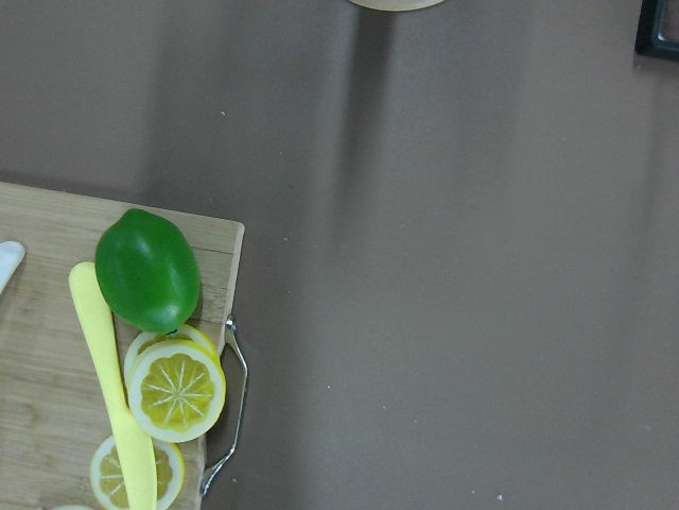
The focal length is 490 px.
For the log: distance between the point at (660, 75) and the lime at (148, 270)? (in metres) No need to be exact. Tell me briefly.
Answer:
distance from the point at (660, 75) to the lime at (148, 270) is roughly 0.34 m
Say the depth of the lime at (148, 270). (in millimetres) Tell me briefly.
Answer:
Measured from the camera, the lime at (148, 270) is 265 mm away.
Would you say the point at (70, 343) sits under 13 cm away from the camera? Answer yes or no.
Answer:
No
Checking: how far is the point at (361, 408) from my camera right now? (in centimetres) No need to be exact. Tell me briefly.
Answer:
The depth of the point at (361, 408) is 33 cm.
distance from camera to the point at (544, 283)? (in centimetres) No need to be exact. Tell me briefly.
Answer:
In camera coordinates, the point at (544, 283) has a depth of 32 cm.
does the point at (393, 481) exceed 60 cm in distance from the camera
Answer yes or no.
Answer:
No
